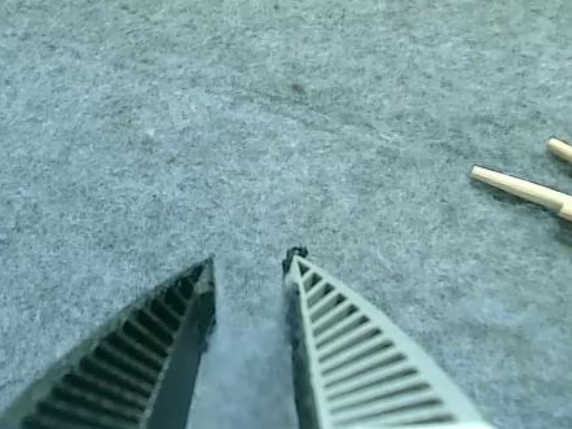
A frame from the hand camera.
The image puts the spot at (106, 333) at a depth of 11.1 cm.
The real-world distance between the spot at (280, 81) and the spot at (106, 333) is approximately 15.0 cm.
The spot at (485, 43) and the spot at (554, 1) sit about 3.4 cm from each other.
